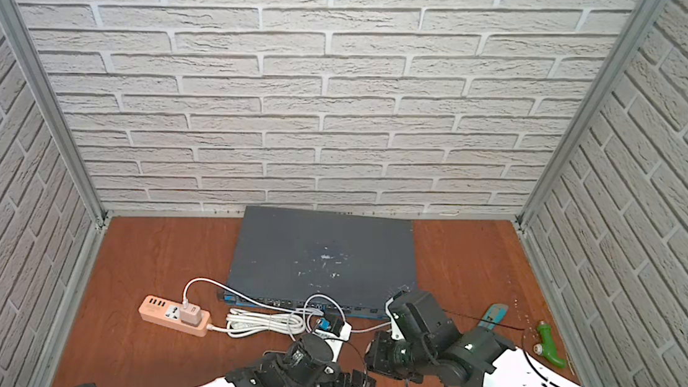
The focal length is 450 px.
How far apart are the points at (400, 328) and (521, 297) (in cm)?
57.6
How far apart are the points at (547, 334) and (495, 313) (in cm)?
11.2
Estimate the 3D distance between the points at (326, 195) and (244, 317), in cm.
43.2
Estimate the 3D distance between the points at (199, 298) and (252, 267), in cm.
14.5
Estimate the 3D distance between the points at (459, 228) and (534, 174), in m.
0.23
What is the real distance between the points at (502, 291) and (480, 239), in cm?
17.4
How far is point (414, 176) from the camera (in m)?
1.17
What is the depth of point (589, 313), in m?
1.01
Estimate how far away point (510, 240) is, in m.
1.19
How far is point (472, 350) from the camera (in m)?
0.57
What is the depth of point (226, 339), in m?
1.00
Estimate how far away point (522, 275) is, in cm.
111.5
